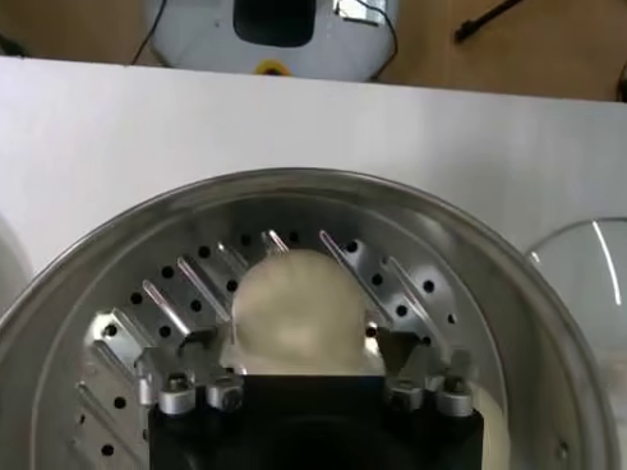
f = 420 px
nearest pick (the spot at pixel <359, 50>, the spot at pixel <474, 196>) = the spot at pixel <474, 196>
nearest pick (the spot at pixel <344, 111>, the spot at pixel <356, 188>) = the spot at pixel <356, 188>
nearest pick (the spot at pixel <210, 155>, the spot at pixel <474, 353>) = the spot at pixel <474, 353>
the spot at pixel <40, 73> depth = 34.6 cm
3D dist the spot at pixel <40, 73> to the spot at pixel <210, 155> = 16.2 cm
the spot at pixel <359, 50> to the spot at pixel <356, 188> straight line = 82.8 cm
